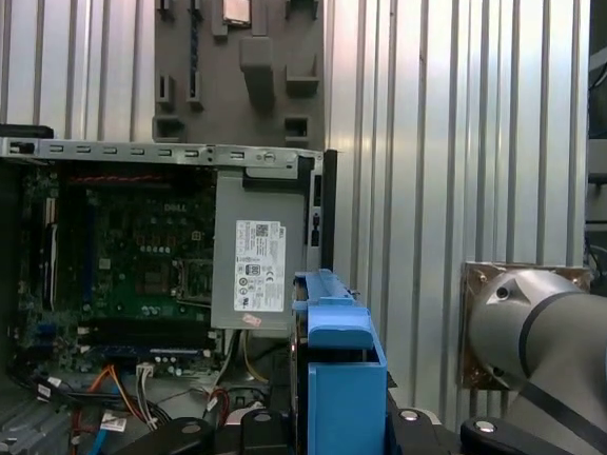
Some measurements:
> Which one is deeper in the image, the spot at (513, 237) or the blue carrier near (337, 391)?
The spot at (513, 237).
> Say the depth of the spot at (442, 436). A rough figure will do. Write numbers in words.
Four inches.
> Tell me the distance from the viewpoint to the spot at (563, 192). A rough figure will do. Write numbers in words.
Twenty-one inches.
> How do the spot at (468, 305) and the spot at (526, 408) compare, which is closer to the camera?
The spot at (526, 408).
